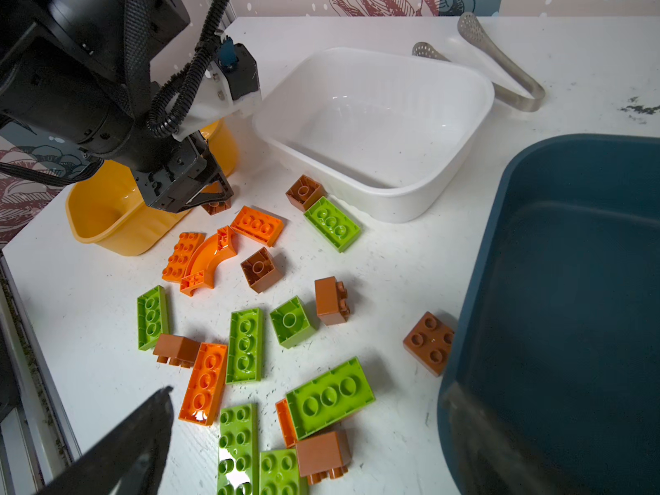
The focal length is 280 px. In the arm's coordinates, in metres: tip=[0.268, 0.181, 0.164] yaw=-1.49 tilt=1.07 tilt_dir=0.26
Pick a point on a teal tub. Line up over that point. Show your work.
Teal tub: at (582, 300)
Spot straight below the gripper: (371, 420)
Error right in the image ~ 0.164 m
Error up in the image ~ 0.068 m
Image right, in the arm's axes = (cos(yaw), sin(yaw)) = (cos(-1.49), sin(-1.49)) = (0.081, -0.997)
Image up, in the arm's axes = (-sin(yaw), cos(yaw)) = (0.997, 0.081)
Move = error right * image right + error up * image up = 0.164 * (0.081, -0.997) + 0.068 * (0.997, 0.081) = (0.081, -0.158) m
Goal = tip + move = (0.268, 0.181) + (0.081, -0.158) = (0.349, 0.023) m
Length of the move = sqrt(0.081**2 + (-0.158)**2) = 0.178 m
Lined up before moving (within 0.02 m)? 0.178 >= 0.02, so no
